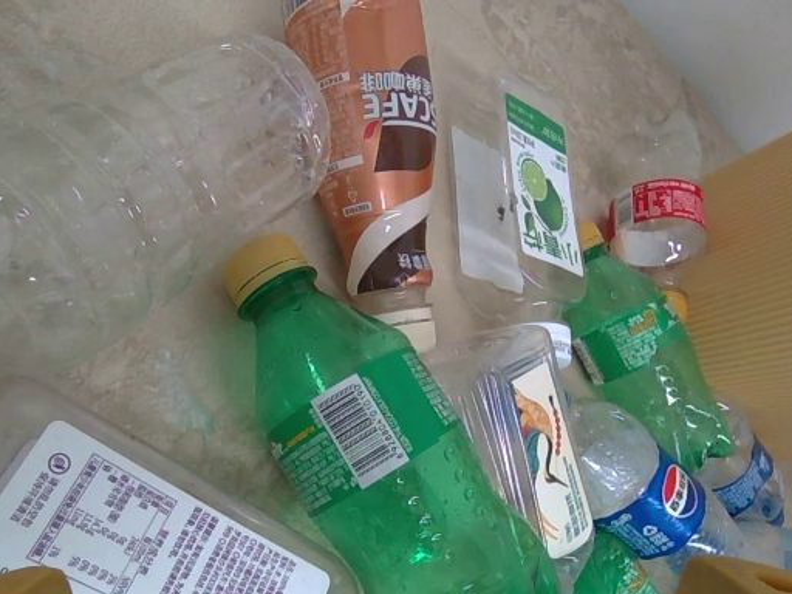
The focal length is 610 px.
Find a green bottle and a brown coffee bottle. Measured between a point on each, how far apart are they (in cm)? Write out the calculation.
Green bottle: at (385, 481), depth ≈ 18.1 cm
Brown coffee bottle: at (378, 139), depth ≈ 23.1 cm
Difference across the image ≈ 12.2 cm
Depth difference = 23.1 - 18.1 = 5.0 cm
Total distance = sqrt(difference across the image^2 + depth difference^2) = sqrt(12.2^2 + 5.0^2) = 13.2 cm
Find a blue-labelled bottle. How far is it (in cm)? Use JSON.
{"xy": [641, 495], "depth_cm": 29.6}
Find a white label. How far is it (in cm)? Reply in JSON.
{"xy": [139, 559], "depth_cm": 15.2}
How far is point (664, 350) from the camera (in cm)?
34.3
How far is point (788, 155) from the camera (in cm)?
40.5
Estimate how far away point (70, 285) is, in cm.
14.1
